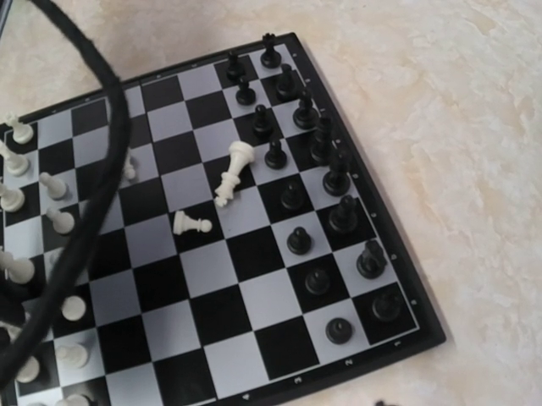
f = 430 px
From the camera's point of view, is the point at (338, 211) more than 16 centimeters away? Yes
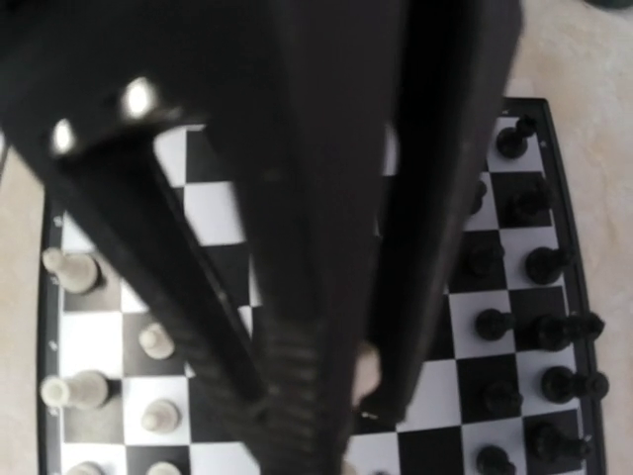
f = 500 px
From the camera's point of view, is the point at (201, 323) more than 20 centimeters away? No
